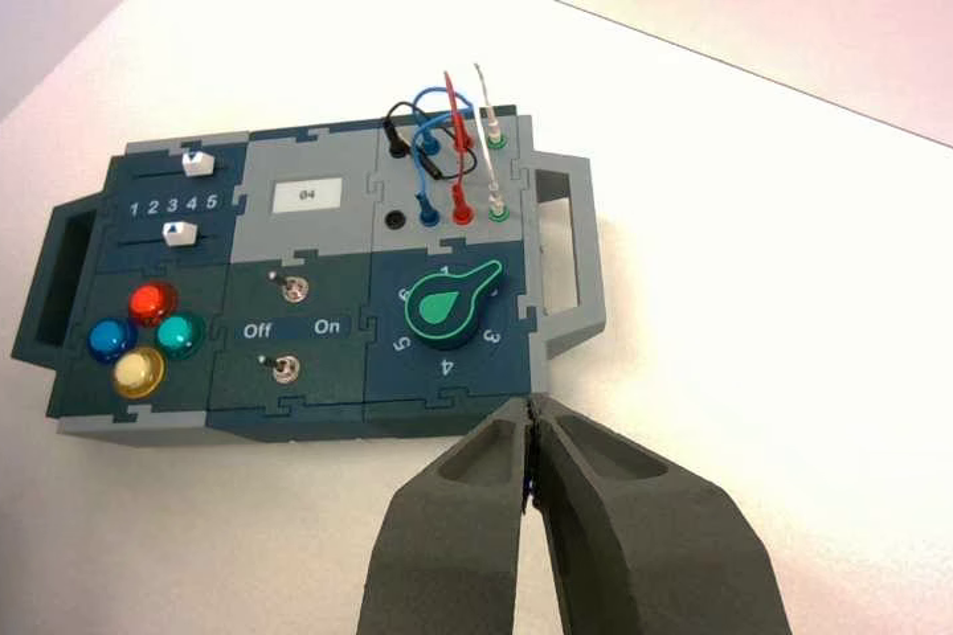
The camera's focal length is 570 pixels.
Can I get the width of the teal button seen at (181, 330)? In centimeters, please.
about 2.6 cm
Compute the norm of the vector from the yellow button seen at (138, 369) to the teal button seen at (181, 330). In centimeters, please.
about 3.5 cm
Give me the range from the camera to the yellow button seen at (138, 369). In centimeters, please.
about 34.6 cm
